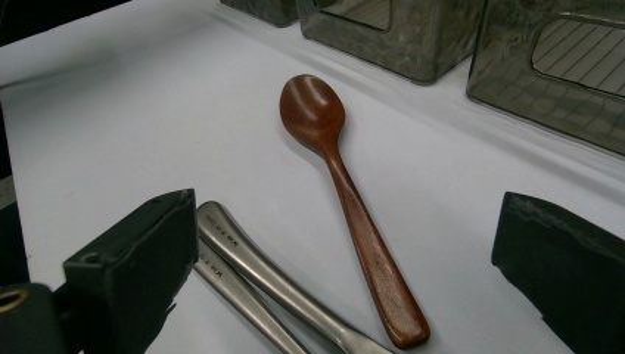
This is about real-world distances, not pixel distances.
The segment joining pixel 229,199 and pixel 544,247 has a length of 6.0 inches.
From the camera's viewpoint, the farther of pixel 55,140 and pixel 473,210 is pixel 55,140.
The distance from the camera to pixel 544,247 is 2.8 inches.
Pixel 559,114 lies at roughly 6.8 inches from the camera.
